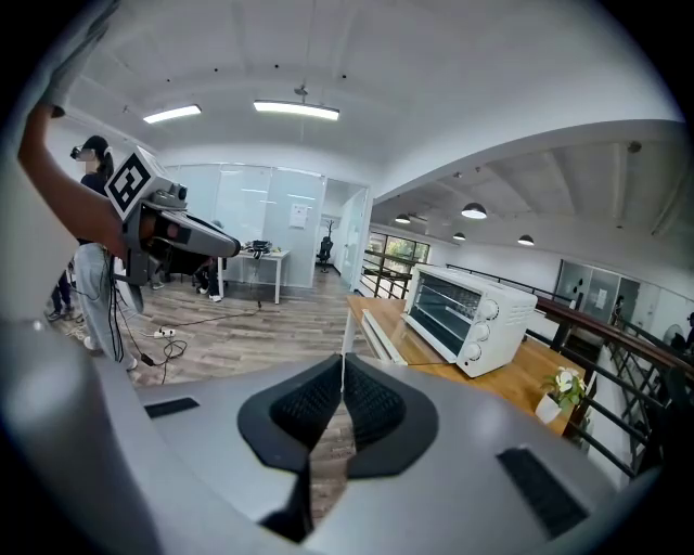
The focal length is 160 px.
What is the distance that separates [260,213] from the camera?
9.667ft

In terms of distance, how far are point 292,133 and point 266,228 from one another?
6.813 ft

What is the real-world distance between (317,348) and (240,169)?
3601mm

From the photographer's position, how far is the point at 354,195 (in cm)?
416.6

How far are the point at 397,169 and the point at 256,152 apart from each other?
9.274 ft

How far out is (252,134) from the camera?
97.08 inches

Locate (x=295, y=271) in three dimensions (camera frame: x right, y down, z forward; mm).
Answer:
(-1113, -52, 3383)

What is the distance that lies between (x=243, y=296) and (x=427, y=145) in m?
3.656

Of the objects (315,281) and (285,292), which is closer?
(285,292)

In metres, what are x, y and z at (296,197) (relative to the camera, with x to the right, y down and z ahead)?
(-1.056, -1.579, 3.112)

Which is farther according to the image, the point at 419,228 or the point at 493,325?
the point at 419,228

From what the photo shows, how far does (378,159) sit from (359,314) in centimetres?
380.0

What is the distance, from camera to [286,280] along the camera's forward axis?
3.349 metres

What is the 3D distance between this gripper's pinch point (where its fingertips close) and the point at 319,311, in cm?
243.2

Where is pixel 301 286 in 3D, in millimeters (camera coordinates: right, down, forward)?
(-996, 279, 3474)

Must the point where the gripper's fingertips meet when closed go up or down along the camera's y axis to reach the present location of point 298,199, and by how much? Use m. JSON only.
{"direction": "up", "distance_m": 1.592}

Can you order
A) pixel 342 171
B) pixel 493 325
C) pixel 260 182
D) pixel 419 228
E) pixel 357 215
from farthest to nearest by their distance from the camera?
pixel 419 228, pixel 357 215, pixel 342 171, pixel 260 182, pixel 493 325

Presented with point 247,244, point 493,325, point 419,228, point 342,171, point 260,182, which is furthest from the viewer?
point 419,228

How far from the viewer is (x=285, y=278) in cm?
333.5

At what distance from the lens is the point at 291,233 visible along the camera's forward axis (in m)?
3.224

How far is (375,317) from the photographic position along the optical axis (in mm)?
736

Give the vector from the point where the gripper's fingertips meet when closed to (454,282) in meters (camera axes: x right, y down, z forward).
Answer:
(0.361, -0.025, 0.375)

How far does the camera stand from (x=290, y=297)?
277.8 centimetres

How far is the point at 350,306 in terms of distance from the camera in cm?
86.2

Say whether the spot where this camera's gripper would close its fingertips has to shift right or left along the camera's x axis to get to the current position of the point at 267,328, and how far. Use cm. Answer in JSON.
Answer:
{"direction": "left", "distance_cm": 93.6}

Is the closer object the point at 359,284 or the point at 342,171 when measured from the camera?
the point at 342,171

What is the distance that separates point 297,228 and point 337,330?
7.468 feet
